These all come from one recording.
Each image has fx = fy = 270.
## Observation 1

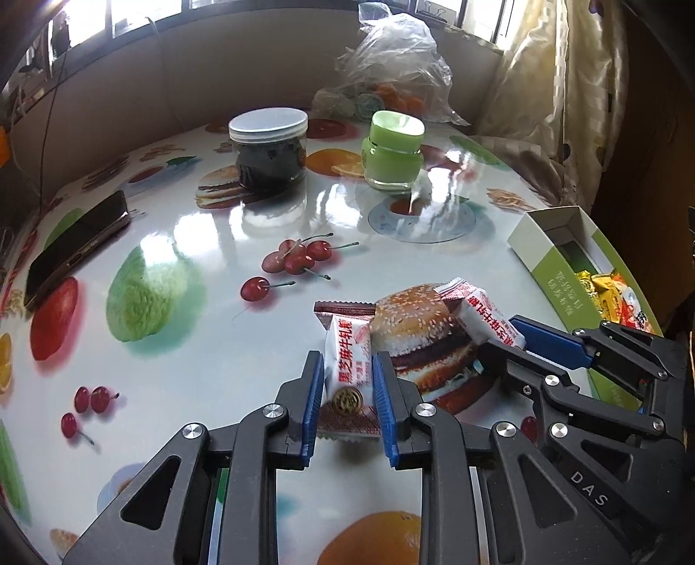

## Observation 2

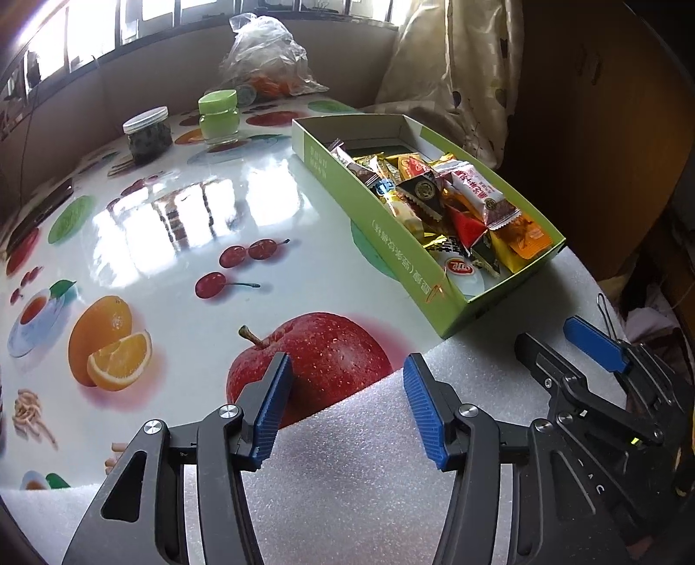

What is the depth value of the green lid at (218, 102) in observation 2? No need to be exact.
24 cm

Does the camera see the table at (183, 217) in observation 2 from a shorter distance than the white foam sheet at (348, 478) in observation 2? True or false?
false

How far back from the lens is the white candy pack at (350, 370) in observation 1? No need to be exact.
12 cm

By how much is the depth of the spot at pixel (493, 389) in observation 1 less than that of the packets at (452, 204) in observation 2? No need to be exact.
5 cm

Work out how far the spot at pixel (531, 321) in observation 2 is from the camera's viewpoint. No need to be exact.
15 cm

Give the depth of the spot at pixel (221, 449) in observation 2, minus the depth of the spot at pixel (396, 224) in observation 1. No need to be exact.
-15 cm

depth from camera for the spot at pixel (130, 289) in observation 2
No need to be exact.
14 cm

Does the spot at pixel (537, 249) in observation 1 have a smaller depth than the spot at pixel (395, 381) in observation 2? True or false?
false

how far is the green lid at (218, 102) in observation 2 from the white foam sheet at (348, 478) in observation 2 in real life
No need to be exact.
37 cm

